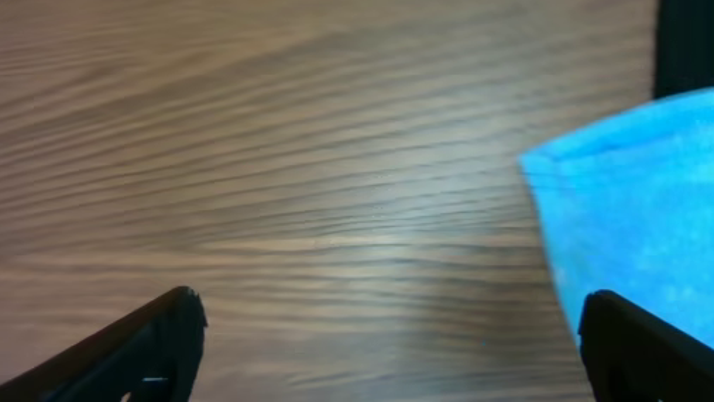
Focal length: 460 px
Report the distance the blue cloth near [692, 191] lies ahead of the fingertips along the gripper's heading. Reply in plain English. Answer: Only counting the approach direction, the blue cloth is forward of the fingertip plane by 12.1 centimetres.
sideways offset the blue cloth vs gripper
Reply in plain English. Answer: The lateral offset of the blue cloth from the gripper fingertips is 14.5 centimetres to the right.
